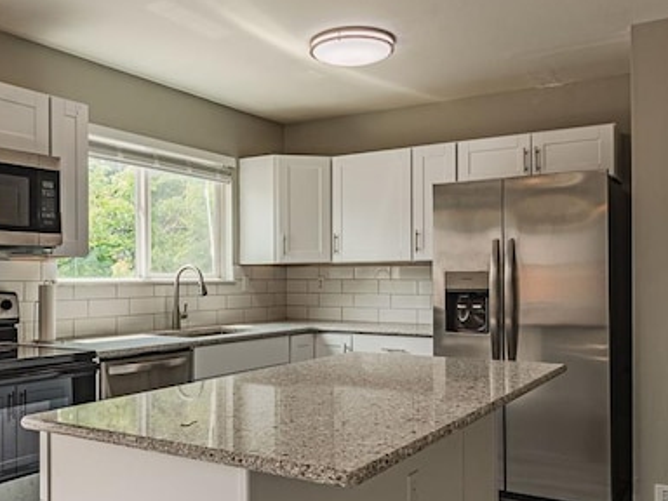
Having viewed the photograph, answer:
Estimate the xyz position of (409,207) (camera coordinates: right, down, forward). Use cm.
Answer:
(50, -28, 471)

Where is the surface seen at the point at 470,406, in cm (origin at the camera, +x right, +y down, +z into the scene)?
(34, 39, 175)

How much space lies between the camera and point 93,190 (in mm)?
3970

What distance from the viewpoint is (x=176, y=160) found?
450 cm

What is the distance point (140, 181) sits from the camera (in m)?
4.28

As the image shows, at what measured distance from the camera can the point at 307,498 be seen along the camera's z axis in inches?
60.2

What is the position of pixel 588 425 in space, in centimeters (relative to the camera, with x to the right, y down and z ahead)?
(130, 90, 362)

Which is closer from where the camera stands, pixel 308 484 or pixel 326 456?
pixel 326 456

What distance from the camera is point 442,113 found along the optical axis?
16.3 ft

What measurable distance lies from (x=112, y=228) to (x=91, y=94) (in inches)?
30.2

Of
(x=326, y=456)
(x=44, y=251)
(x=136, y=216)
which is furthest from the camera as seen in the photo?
(x=136, y=216)

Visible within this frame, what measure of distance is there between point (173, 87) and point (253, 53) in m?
0.87

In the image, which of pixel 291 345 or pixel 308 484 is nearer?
pixel 308 484

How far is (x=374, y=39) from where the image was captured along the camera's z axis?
342 centimetres

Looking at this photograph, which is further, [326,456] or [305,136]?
[305,136]

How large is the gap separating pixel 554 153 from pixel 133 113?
8.19 ft

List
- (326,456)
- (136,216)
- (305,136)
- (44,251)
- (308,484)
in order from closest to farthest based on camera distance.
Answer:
(326,456) < (308,484) < (44,251) < (136,216) < (305,136)

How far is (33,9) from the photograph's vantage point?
10.3 ft

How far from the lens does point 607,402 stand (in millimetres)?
3577

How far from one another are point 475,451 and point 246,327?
7.94 feet

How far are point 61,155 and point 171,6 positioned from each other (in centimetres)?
87

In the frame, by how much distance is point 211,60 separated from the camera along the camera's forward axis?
3.89 m

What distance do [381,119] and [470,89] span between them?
0.78m
